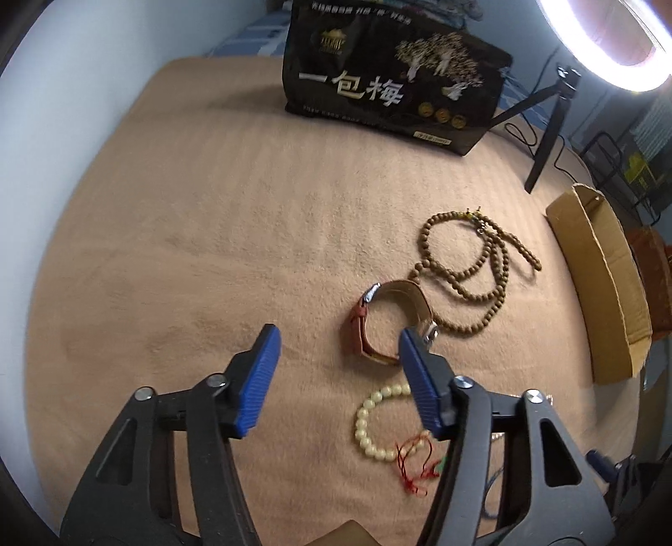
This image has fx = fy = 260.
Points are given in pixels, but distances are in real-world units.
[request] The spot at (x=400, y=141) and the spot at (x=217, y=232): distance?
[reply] 21.4 cm
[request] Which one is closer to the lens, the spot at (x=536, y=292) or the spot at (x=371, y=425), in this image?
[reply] The spot at (x=371, y=425)
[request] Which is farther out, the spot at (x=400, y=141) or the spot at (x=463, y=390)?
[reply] The spot at (x=400, y=141)
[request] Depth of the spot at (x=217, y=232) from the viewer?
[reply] 18.8 cm
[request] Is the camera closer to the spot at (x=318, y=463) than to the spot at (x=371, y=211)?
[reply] Yes
